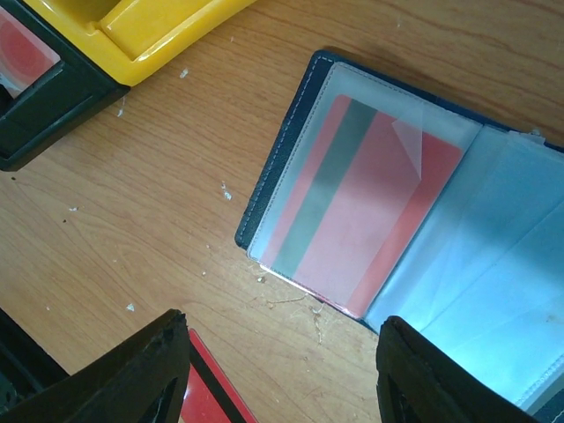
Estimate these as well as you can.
### Checking: how far is the spot at pixel [377, 160] from my camera right now, in millimetres?
136

### What's the z-distance of the spot at pixel [22, 293] from the camera, in millimetres?
289

### how far away is the spot at pixel [166, 180] from the camera in this shot
Measure in millimetres.
205

### As seen in the photo, which lies farther from the camera: the spot at pixel [478, 228] or the spot at pixel [39, 143]?
spot at pixel [39, 143]

### What is the depth value of the spot at pixel [197, 96], in millimetres?
187

### Camera-to-spot at pixel [269, 112] range, in millimetres?
171

